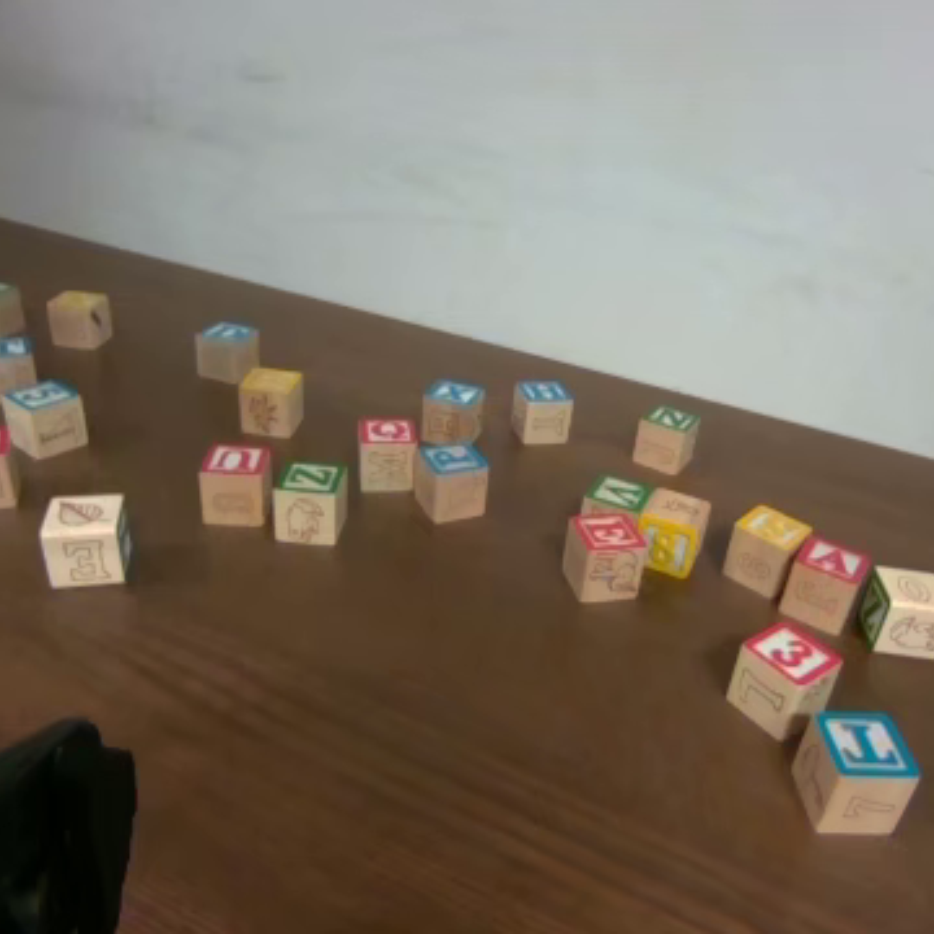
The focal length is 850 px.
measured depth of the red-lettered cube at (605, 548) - 392 mm
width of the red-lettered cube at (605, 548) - 39 mm
